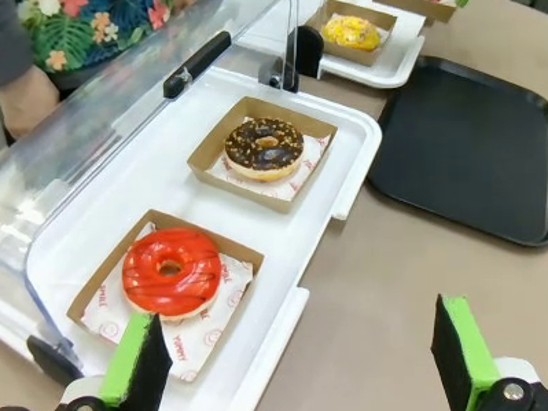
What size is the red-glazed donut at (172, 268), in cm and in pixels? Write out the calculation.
Real size ≈ 9.1 cm
Opposite edges: (122, 272), (220, 272)
Size in the image = 220 - 122 = 98 px
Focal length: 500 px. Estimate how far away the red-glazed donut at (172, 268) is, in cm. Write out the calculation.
Distance from the camera = focal length × real size / size in the image = 500 × 9.1 / 98 = 46.4 cm
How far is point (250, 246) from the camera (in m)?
0.508
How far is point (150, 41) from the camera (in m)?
0.448
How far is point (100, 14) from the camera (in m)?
0.673
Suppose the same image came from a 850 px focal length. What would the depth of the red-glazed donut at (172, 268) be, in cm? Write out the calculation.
Distance from the camera = focal length × real size / size in the image = 850 × 9.1 / 98 = 78.9 cm
